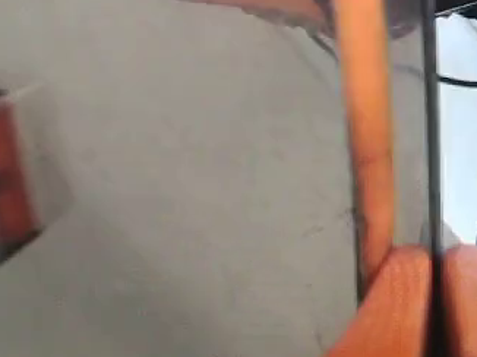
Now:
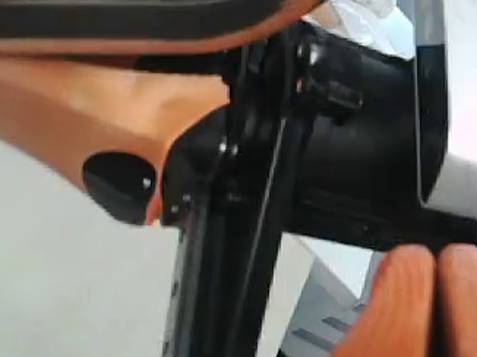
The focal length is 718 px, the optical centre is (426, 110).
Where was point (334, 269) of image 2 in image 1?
[449, 224]
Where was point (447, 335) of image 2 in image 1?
on the gripper
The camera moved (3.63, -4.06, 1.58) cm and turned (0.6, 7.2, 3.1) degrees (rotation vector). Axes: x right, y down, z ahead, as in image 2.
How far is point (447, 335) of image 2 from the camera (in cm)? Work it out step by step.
Match in image 1: it moves with the camera, so can't triangulate
Depth ≈ 9.4 cm
